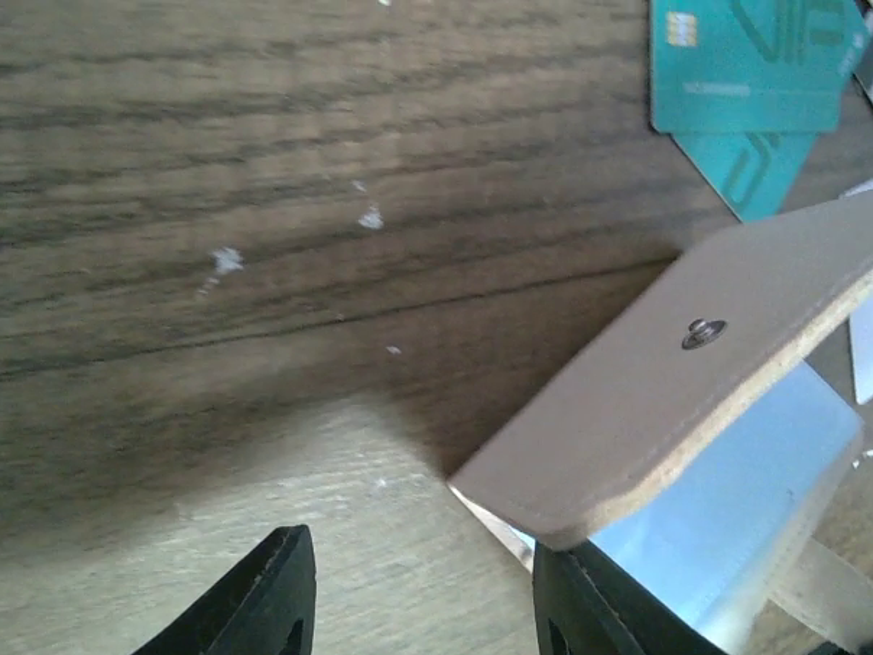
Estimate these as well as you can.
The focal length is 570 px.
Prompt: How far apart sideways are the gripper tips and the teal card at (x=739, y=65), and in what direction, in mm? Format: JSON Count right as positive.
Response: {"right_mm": 96}

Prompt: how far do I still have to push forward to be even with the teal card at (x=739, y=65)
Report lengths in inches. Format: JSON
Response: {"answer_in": 4.7}

